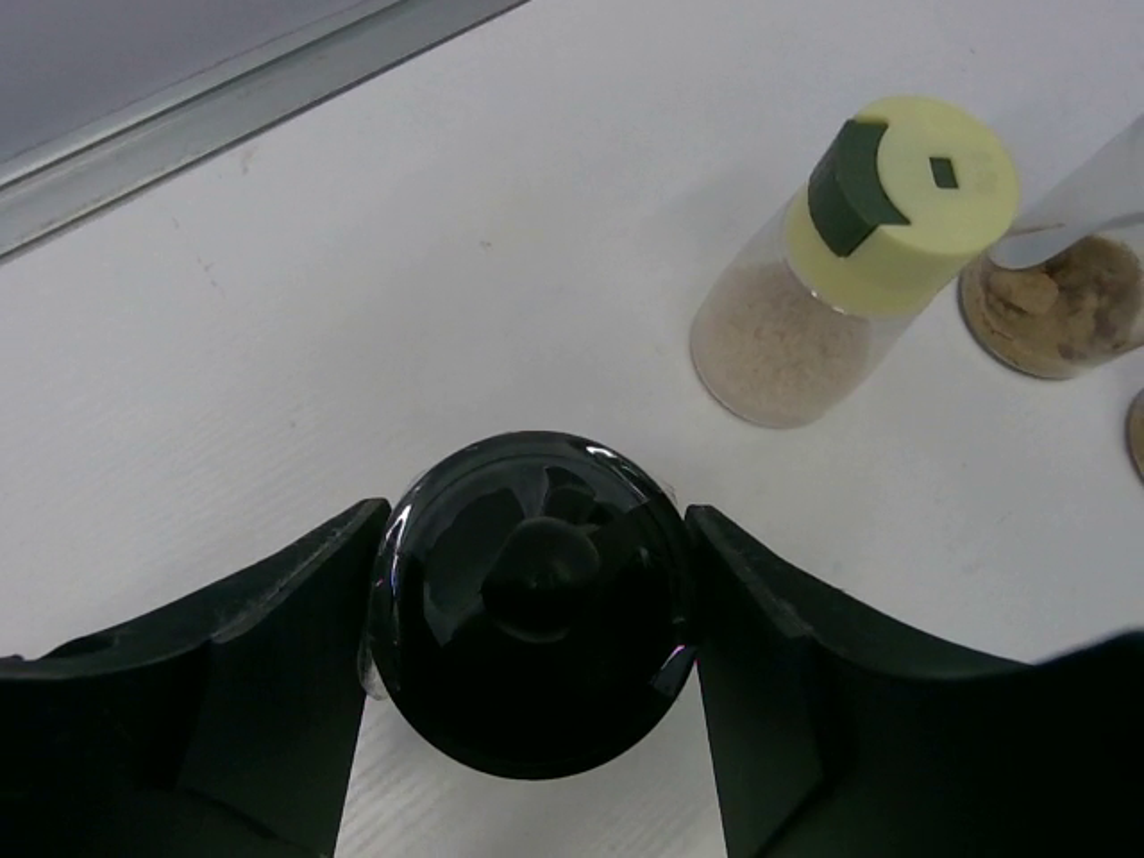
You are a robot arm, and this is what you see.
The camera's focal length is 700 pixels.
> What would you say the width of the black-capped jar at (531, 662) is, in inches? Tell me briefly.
The black-capped jar at (531, 662) is approximately 2.2in in width.
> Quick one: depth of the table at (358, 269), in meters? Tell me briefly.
The camera is separated from the table at (358, 269) by 0.258m.
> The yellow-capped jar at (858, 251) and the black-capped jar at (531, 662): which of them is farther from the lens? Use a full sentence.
Between the yellow-capped jar at (858, 251) and the black-capped jar at (531, 662), the more distant from the lens is the yellow-capped jar.
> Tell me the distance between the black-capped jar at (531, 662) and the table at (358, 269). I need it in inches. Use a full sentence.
Taking depth into account, the black-capped jar at (531, 662) and the table at (358, 269) are 7.4in apart.
